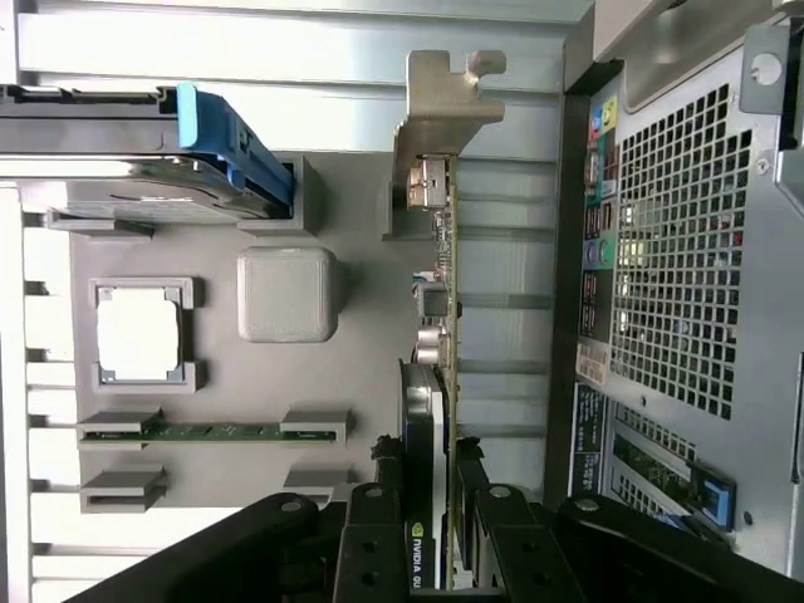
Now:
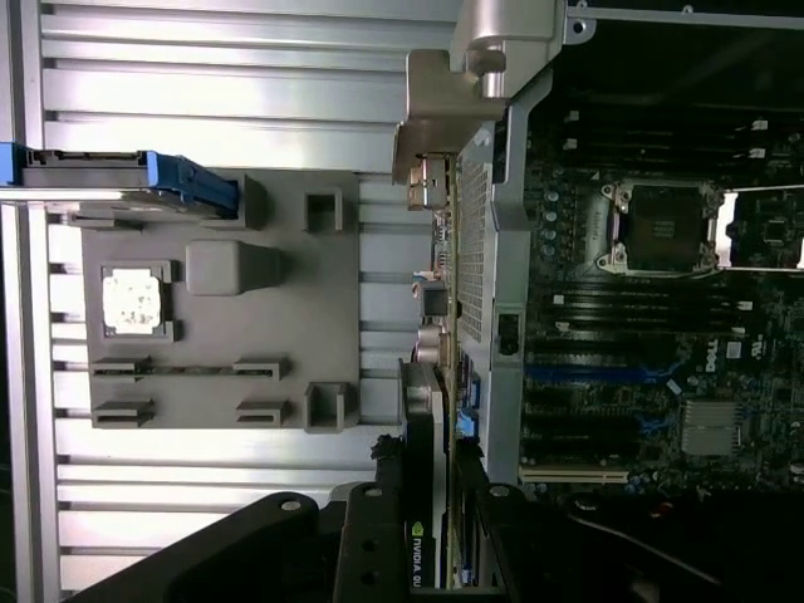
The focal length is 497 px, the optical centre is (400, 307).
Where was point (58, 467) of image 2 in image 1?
[34, 560]
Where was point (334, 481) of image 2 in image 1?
hidden
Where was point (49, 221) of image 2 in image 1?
[25, 224]
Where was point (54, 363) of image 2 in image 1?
[31, 418]
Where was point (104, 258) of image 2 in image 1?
[100, 274]
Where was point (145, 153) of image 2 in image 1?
[173, 92]
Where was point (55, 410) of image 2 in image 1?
[32, 481]
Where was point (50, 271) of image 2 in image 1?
[27, 293]
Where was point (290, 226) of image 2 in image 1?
[360, 231]
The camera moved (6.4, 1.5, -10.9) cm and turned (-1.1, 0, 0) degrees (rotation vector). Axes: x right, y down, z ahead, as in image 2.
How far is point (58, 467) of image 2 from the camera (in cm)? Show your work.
Match in image 1: (34, 560)
Lens distortion: small
Corrected for the turn = (34, 560) rotated by (1.1, 0, 0) degrees = (37, 548)
Parallax in y = 548 - 467 = 81 px
Pixels from centre = 548 - 307 = 241 px
Depth = (focal length × move down - pixels from centre × move ahead) / parallax = (497 × 1.5 - 241 × (-10.9)) / 81 = (745.5 - (-2626.9)) / 81 = 3372.4 / 81 = 41.6 cm
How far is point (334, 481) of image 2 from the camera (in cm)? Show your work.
Match in image 1: hidden, so can't triangulate
Depth by eye ≈ 41.6 cm
